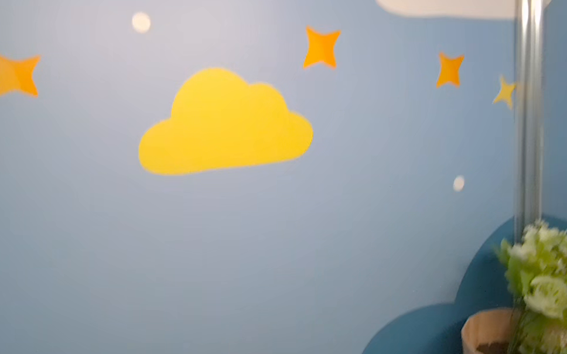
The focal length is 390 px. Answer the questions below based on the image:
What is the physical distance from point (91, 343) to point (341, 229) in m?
0.379

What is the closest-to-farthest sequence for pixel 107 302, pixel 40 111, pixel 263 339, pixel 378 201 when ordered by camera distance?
pixel 40 111
pixel 107 302
pixel 263 339
pixel 378 201

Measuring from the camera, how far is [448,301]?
0.740m

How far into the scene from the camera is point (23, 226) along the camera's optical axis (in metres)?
0.456

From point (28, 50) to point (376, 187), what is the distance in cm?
50.3

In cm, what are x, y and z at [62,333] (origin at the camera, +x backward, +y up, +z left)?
(-48.6, -18.1, 27.4)

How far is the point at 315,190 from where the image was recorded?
0.600 m

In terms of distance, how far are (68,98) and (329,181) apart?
0.364 metres

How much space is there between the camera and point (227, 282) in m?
0.564

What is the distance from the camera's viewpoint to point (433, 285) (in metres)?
0.718

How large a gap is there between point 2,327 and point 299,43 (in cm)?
49.9

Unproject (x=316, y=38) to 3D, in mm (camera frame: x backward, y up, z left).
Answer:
(-573, 185, -48)

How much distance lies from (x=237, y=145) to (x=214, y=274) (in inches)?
6.79

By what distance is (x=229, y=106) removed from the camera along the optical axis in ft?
1.753

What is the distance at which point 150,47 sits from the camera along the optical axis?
1.598 ft

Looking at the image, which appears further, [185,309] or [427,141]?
[427,141]

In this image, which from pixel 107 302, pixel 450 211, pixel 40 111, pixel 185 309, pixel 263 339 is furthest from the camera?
pixel 450 211

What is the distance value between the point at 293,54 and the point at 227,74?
101 millimetres

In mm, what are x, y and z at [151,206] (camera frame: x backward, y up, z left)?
(-510, -37, 171)

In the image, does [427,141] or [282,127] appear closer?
[282,127]

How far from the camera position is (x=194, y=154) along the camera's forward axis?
52.2 centimetres

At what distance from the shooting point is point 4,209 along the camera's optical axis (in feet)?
1.468
